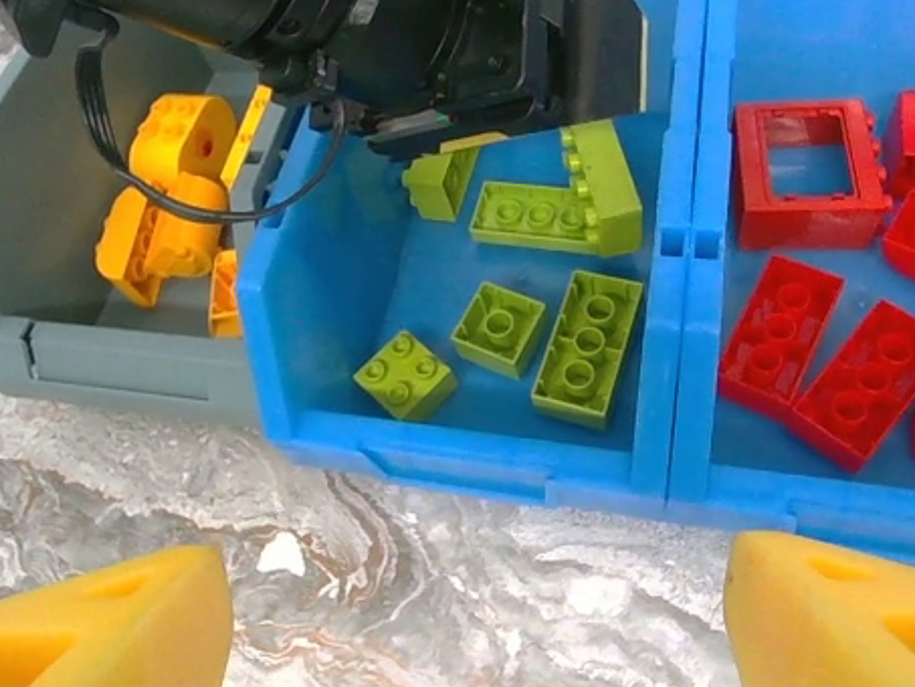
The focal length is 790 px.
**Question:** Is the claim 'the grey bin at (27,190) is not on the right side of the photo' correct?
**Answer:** Yes.

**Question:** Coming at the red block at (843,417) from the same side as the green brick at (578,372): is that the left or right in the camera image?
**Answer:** Left.

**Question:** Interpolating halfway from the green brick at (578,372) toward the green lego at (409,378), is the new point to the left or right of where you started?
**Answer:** Left.

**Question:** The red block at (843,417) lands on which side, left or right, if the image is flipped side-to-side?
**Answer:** Left.

